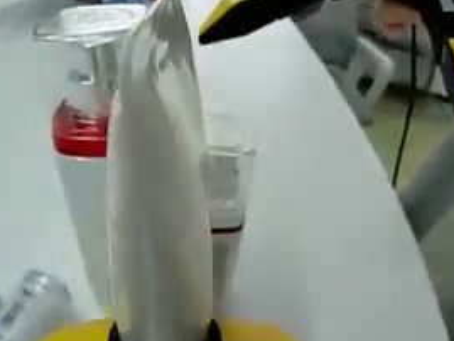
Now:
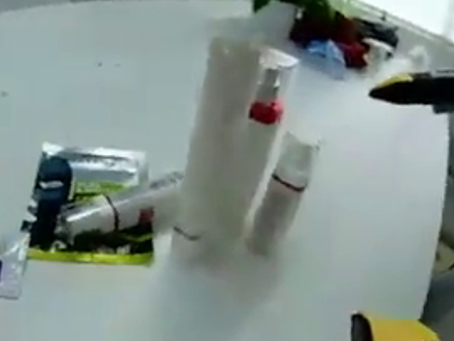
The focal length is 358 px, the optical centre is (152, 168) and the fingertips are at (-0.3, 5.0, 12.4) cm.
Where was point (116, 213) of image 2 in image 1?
out of view
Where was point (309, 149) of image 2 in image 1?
[232, 161]
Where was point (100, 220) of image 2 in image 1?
out of view
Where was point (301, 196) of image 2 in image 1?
[240, 234]
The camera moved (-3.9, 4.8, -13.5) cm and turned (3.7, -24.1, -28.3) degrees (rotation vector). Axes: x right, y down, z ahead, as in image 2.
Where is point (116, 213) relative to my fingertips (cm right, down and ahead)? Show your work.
Same point in image 1: out of view, so can't triangulate
Depth ≈ 29.4 cm
Right of the camera = (x - centre x) × depth / focal length = (116 - 152) × 29.4 / 358 = -3.0 cm
Down from the camera = (y - centre y) × depth / focal length = (213 - 168) × 29.4 / 358 = 3.7 cm
Offset = (right, down, depth) - fingertips = (-3.0, 3.7, 29.4) - (-0.3, 5.0, 12.4) = (-2.7, -1.3, 17.0) cm
Between the fingers? no
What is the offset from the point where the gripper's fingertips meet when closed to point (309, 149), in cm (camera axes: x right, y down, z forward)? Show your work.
Same point in image 1: (232, 161)
Lens distortion: large, but it mostly cancels out here
With the camera's turn undone = (232, 161) rotated by (-3.7, 24.1, 28.3) degrees = (398, 274)
Shift in y = 274 - 149 = 125 px
Pixels from centre = 274 - 168 = 106 px
Depth = (focal length × move down - pixels from centre × move ahead) / shift = (358 × 4.8 - 106 × (-13.5)) / 125 = (1718.4 - (-1431)) / 125 = 3149.4 / 125 = 25.2 cm
Right of the camera ≈ 11.9 cm
Down from the camera ≈ -1.4 cm
Offset = (right, down, depth) - fingertips = (11.9, -1.4, 25.2) - (-0.3, 5.0, 12.4) = (12.2, -6.4, 12.8) cm
Between the fingers? no
